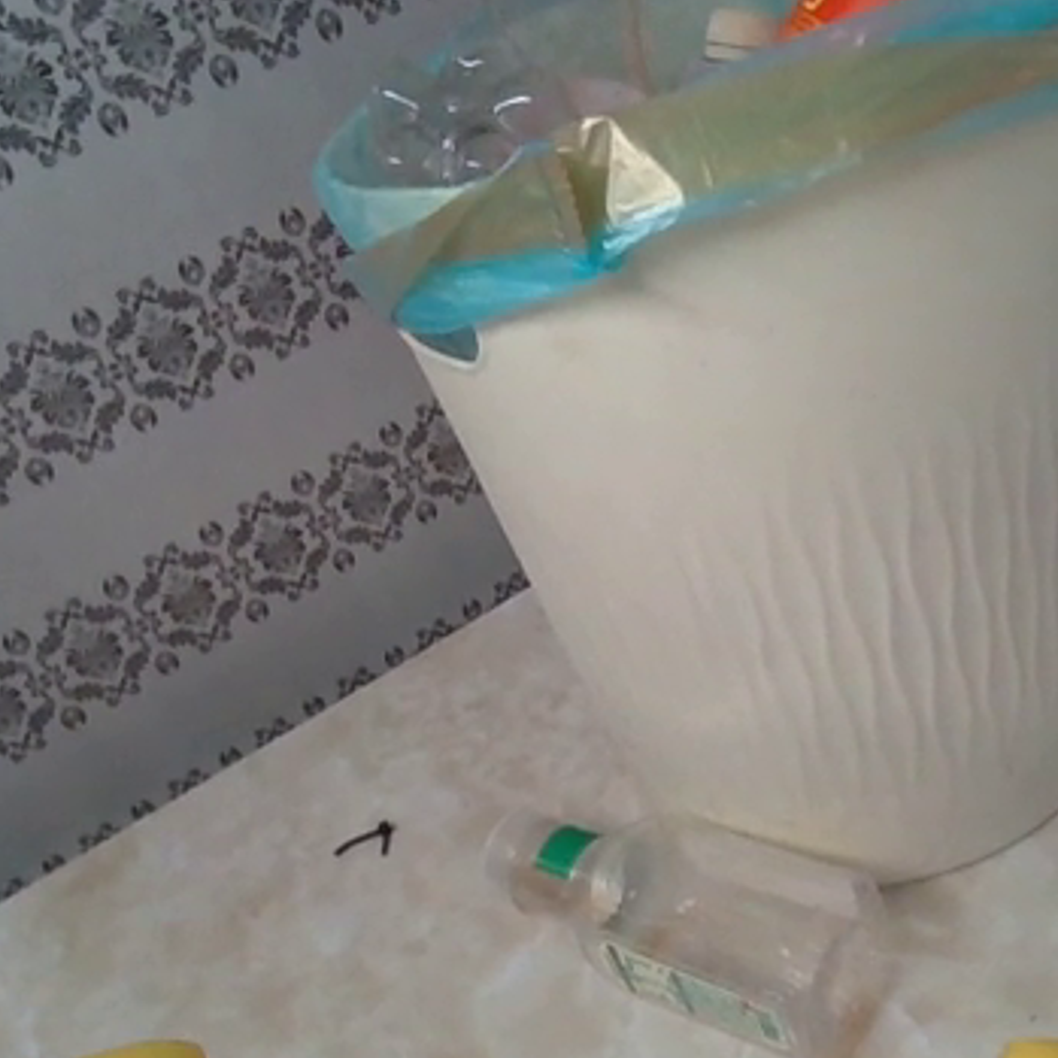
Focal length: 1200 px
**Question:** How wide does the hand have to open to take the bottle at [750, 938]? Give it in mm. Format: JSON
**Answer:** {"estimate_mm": 67}

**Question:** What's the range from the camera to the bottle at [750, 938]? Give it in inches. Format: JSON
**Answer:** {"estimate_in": 15.8}

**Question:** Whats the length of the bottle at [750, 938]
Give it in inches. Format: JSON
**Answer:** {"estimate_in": 6.4}

